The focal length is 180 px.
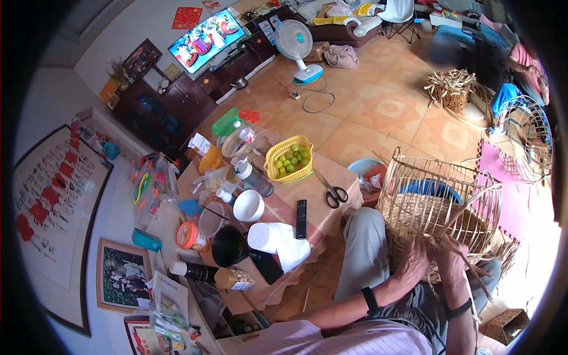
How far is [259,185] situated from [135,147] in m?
2.211

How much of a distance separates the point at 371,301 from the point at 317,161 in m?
0.563

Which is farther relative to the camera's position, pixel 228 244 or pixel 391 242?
pixel 228 244

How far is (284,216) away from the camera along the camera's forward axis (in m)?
0.679

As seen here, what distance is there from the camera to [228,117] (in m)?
1.212

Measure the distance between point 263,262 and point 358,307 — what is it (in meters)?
0.386

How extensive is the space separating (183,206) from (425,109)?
5.990 feet

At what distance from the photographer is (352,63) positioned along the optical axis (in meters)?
1.650

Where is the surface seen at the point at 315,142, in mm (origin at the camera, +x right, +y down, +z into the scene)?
(205, -299, 1347)

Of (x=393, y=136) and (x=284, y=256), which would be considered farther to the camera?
(x=393, y=136)

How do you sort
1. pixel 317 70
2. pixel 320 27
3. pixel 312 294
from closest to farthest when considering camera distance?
pixel 312 294, pixel 317 70, pixel 320 27

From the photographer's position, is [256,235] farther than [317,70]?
No

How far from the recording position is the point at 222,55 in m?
2.552

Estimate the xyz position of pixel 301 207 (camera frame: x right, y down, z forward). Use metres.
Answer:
(0.048, 0.093, 0.654)

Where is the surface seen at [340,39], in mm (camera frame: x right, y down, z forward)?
(642, -1747, 1656)

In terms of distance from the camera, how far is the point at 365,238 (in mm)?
454

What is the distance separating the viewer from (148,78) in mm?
1833

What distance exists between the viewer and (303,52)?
3.897 feet

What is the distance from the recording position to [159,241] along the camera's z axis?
2.529 ft

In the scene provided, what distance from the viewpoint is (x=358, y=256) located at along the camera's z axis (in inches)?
17.49

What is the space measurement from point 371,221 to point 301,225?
241mm

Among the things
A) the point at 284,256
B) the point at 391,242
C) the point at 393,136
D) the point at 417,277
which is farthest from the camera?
the point at 393,136

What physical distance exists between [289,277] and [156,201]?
1.072m
